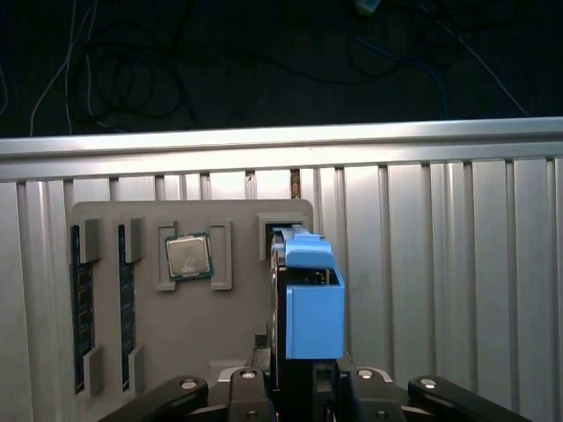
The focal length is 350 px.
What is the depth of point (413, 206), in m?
0.317
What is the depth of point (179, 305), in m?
0.301
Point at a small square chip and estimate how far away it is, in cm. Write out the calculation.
Location: (188, 255)
Edge pixels: (186, 234), (192, 278)
Size in pixels = √((192 − 186)² + (278 − 234)²) = 44 px
Physical size ≈ 3.7 cm
Depth = focal length × physical size / size in pixels = 350 × 3.7 / 44 = 29.4 cm
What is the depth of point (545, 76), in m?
1.180
